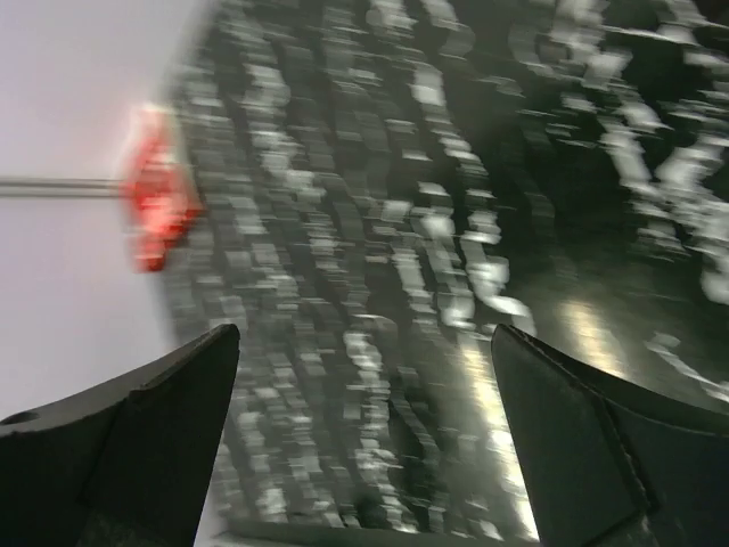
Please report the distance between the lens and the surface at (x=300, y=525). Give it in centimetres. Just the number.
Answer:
57.6
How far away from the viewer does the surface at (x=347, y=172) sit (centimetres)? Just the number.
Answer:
43.0
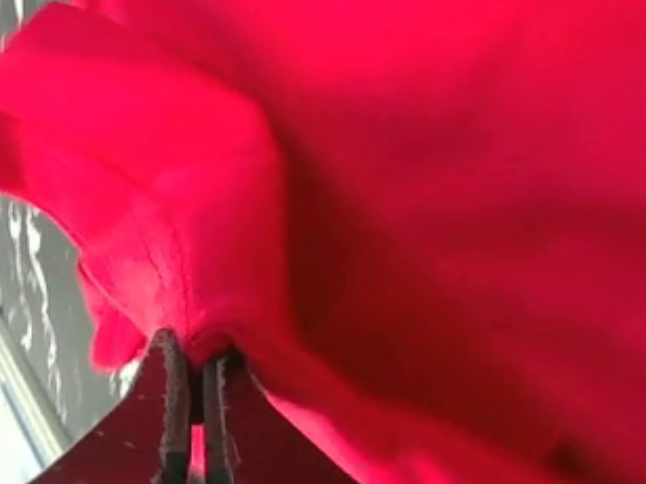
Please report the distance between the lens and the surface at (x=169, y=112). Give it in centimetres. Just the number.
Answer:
21.1
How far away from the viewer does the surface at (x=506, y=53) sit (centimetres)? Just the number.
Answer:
15.4
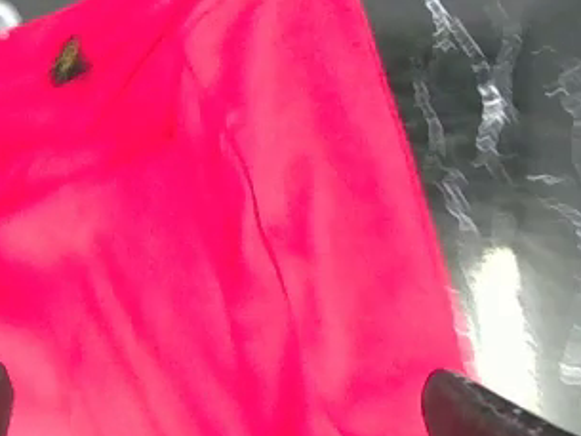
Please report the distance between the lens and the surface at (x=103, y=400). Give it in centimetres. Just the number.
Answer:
29.4
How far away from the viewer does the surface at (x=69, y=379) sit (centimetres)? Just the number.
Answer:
29.1
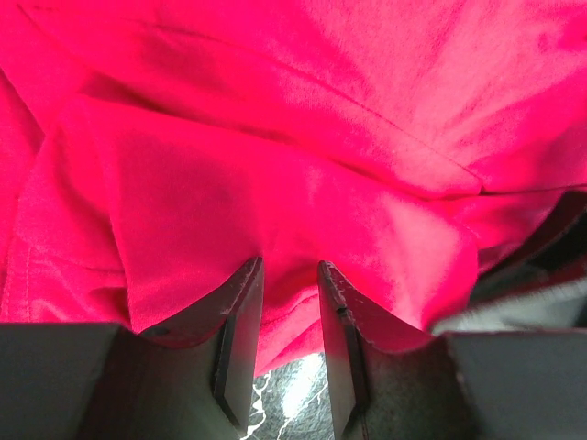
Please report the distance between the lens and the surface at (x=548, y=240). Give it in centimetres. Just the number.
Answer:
19.0
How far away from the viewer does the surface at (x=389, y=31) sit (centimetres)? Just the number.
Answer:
13.4
